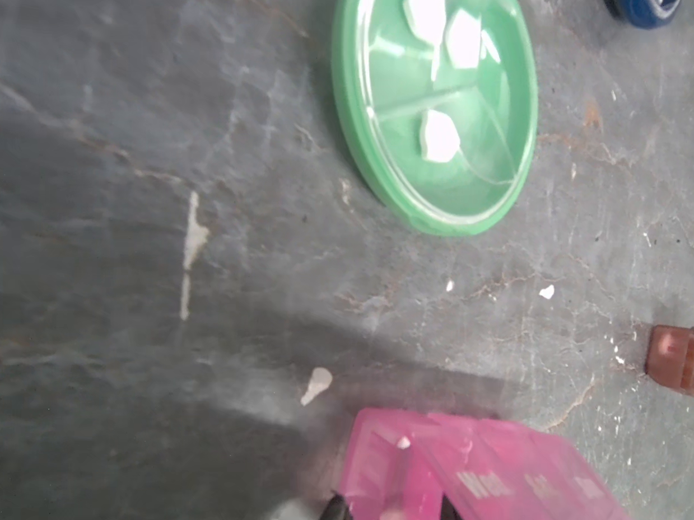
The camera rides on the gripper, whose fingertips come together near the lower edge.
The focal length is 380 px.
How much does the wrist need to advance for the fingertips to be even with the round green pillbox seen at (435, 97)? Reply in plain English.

Moving straight along its axis, the tool tip reaches the level of the round green pillbox seen at (435, 97) after 6 cm.

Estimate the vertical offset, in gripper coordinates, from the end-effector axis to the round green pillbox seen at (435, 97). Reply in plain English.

The TCP, moving up or down in the gripper's frame to center on the round green pillbox seen at (435, 97), needs to go 9 cm up.

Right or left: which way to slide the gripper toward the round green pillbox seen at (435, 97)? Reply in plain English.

The lateral correction needed for the round green pillbox seen at (435, 97) is to the right.

